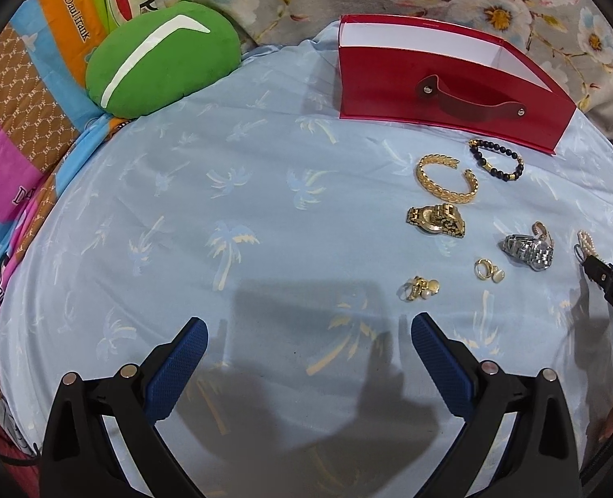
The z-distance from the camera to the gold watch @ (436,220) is 6 inches.
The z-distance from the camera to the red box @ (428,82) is 7 inches.
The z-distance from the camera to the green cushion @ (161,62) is 13 inches.
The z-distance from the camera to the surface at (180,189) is 9 inches.
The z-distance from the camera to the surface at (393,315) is 5 inches.
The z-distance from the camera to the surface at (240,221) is 7 inches.
